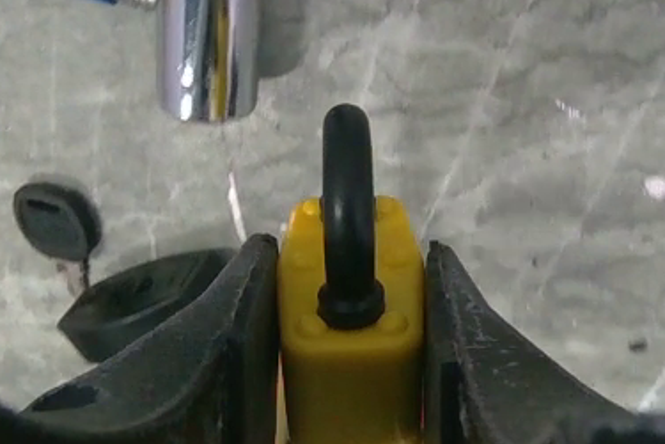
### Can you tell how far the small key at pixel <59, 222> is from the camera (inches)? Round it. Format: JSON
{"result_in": 10}

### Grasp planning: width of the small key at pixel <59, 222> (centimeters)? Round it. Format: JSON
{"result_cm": 3}

